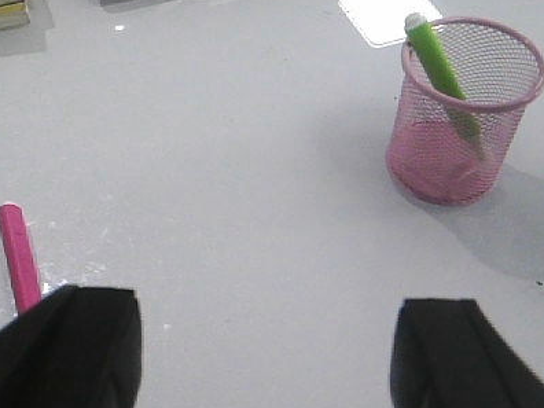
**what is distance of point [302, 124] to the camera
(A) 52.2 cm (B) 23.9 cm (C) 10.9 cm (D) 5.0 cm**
A

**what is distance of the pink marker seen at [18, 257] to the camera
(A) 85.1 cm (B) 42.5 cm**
B

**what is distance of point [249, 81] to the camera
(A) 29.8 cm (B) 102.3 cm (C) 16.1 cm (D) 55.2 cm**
D

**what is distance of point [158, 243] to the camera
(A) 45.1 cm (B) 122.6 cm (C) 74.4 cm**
A

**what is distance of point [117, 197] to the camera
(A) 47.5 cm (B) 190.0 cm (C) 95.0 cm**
A

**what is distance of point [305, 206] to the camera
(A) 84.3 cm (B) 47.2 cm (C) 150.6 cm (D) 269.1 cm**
B

